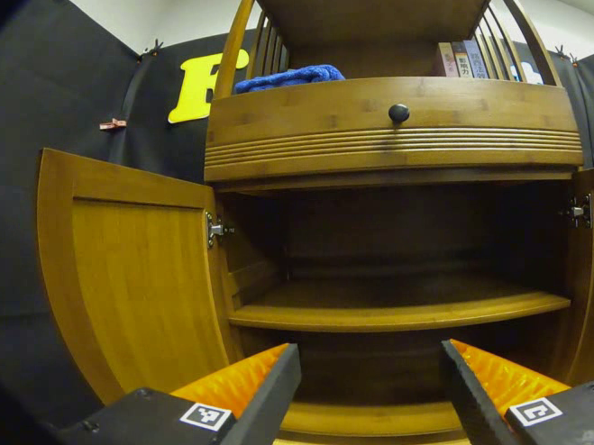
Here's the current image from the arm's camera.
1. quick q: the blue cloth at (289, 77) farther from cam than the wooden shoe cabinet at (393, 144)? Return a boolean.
true
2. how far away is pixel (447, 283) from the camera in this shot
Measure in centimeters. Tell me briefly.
Maybe 51.8 cm.
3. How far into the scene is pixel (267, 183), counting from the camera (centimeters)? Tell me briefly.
Looks like 40.2 cm.
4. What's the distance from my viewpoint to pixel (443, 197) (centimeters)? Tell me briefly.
I'd estimate 64.8 cm.
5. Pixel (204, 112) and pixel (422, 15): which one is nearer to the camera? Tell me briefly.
It looks like pixel (422, 15) is nearer.
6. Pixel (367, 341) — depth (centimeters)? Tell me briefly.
Pixel (367, 341) sits about 71.1 cm away.
